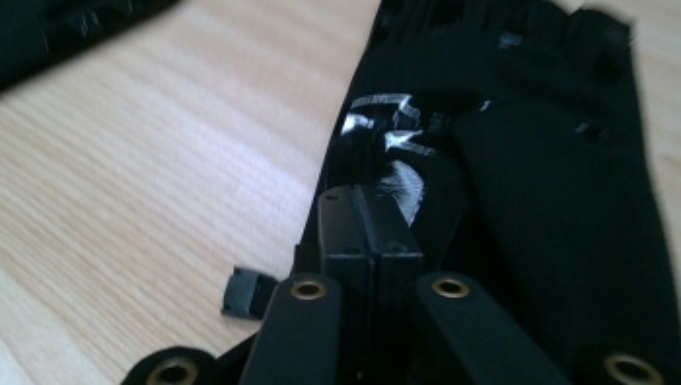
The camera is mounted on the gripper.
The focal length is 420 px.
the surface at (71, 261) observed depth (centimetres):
12.1
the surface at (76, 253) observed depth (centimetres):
12.2
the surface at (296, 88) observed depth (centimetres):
15.6
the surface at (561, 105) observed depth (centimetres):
14.4
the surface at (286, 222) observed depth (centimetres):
13.1
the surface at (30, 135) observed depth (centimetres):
14.2
